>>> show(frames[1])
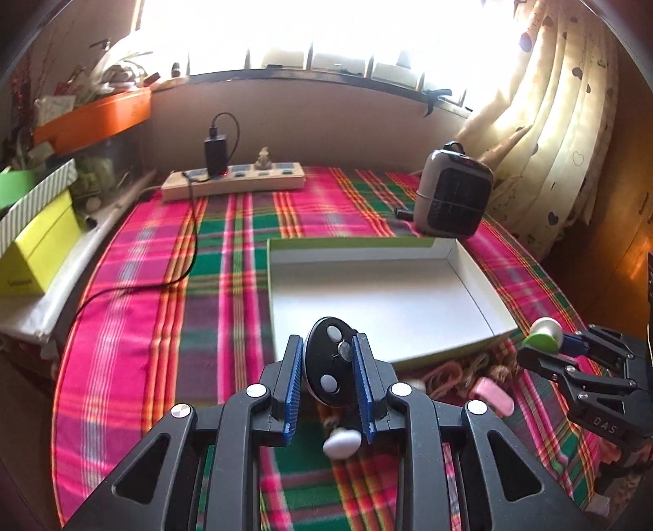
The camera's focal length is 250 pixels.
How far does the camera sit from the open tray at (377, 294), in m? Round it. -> 0.26
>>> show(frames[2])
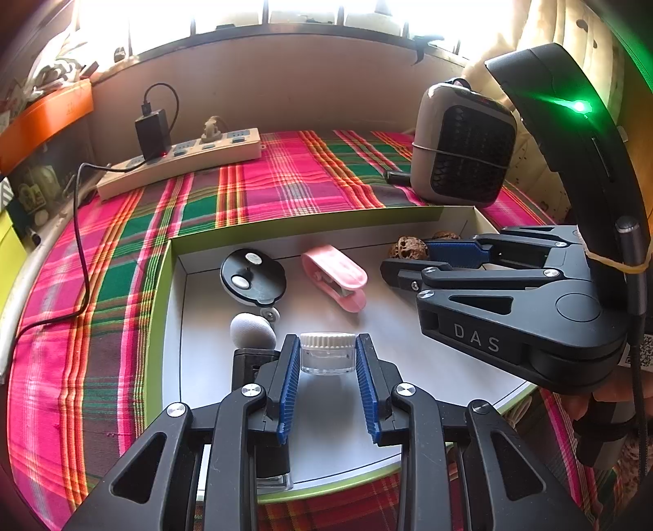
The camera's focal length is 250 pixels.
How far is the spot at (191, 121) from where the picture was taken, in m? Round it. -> 0.36
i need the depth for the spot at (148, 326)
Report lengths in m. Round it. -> 0.13
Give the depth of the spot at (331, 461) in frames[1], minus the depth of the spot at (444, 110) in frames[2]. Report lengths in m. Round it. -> -0.03
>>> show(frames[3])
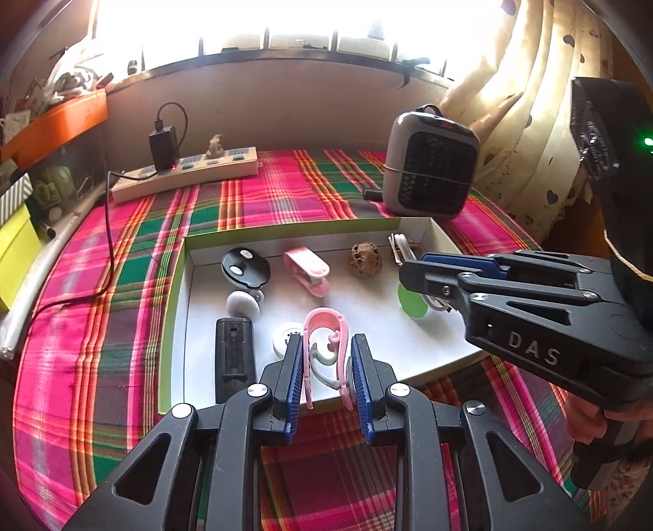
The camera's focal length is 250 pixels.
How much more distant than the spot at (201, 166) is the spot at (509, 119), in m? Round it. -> 0.08
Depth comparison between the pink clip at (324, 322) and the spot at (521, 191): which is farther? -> spot at (521, 191)
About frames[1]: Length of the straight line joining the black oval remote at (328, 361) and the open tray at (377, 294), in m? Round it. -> 0.16
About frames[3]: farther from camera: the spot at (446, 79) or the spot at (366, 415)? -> spot at (446, 79)
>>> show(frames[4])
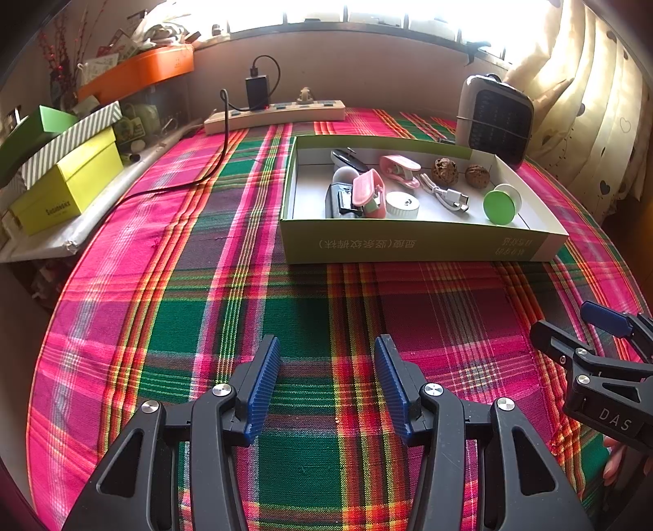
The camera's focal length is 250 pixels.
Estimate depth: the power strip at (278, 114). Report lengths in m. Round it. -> 0.36
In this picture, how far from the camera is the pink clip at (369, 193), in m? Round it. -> 0.16
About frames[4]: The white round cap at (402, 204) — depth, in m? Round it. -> 0.17
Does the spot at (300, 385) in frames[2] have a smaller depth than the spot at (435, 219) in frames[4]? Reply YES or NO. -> YES
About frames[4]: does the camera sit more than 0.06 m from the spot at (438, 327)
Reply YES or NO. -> YES
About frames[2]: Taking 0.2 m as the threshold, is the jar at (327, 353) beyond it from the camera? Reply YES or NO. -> NO
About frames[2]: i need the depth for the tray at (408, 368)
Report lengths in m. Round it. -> 0.13
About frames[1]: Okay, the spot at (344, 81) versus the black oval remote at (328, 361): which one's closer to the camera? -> black oval remote at (328, 361)
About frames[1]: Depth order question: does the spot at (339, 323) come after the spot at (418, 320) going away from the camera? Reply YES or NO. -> NO
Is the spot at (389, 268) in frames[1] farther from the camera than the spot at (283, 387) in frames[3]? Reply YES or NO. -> YES
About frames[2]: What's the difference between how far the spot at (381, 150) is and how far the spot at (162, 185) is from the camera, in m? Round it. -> 0.09
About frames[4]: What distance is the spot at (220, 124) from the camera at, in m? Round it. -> 0.35
